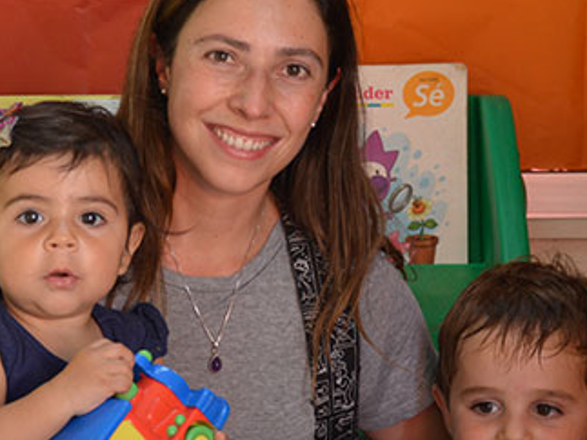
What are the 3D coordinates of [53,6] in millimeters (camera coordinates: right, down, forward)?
(-368, -328, 2239)

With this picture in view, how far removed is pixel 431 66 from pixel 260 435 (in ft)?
2.64

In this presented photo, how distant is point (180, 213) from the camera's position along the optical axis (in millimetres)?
1589

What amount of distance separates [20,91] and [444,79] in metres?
0.65

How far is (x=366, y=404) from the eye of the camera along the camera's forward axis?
160 cm

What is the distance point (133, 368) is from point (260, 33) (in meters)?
0.44

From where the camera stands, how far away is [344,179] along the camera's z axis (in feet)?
5.37

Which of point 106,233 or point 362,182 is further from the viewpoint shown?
point 362,182

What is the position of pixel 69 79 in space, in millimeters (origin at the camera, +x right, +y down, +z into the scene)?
(-343, -216, 2242)

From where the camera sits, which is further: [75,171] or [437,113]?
[437,113]

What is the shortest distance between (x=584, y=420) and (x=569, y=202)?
85cm

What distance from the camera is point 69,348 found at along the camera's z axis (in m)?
1.40

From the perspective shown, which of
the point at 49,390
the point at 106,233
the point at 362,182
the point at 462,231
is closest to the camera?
the point at 49,390

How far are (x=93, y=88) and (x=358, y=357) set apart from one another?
84 centimetres

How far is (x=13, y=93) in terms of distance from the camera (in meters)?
2.25

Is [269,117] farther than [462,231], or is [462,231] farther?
[462,231]

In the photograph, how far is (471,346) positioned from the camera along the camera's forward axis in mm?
1463

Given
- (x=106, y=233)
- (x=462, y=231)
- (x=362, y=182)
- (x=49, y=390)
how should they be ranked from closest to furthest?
(x=49, y=390)
(x=106, y=233)
(x=362, y=182)
(x=462, y=231)

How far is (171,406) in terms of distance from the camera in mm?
1173

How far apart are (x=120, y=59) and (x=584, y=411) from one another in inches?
41.5

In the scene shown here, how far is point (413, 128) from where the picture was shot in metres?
2.14

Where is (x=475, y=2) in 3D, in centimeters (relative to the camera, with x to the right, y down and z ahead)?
(28, -33, 227)

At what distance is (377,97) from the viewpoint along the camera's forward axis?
2151 mm
